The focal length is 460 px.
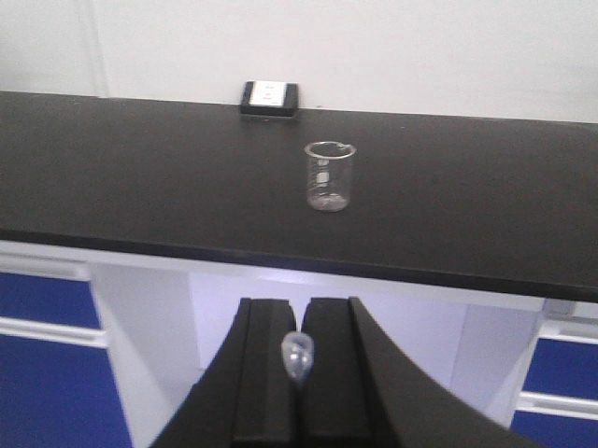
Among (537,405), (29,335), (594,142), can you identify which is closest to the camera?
(537,405)

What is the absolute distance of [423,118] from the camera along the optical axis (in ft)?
3.860

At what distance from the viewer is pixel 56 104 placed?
1.279 meters

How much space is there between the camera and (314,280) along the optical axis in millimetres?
621

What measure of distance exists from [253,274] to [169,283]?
0.465m

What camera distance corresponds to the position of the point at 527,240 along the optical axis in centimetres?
65.5

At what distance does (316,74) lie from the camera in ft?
3.974

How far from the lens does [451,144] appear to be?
100.6 centimetres

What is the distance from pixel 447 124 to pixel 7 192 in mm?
936

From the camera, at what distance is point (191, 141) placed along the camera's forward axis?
102.0 cm

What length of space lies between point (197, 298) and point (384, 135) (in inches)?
24.45

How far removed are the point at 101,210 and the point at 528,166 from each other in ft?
2.549

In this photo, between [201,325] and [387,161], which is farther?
[201,325]

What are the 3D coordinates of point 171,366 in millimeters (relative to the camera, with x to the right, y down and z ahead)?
(-294, 366, 1077)

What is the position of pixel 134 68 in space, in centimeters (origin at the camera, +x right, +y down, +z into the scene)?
(-45.5, -39.1, 128.7)

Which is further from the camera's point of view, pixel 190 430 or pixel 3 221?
pixel 3 221

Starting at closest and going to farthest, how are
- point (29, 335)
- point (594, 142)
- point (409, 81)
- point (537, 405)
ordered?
1. point (537, 405)
2. point (29, 335)
3. point (594, 142)
4. point (409, 81)

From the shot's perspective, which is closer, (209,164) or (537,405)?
(537,405)

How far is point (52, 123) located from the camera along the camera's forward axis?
3.703 ft

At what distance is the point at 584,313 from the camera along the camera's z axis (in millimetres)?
595

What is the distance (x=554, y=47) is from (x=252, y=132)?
73.6 cm

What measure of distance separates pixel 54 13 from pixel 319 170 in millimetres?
1005

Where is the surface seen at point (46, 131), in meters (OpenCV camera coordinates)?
(-0.585, -0.182, 1.079)
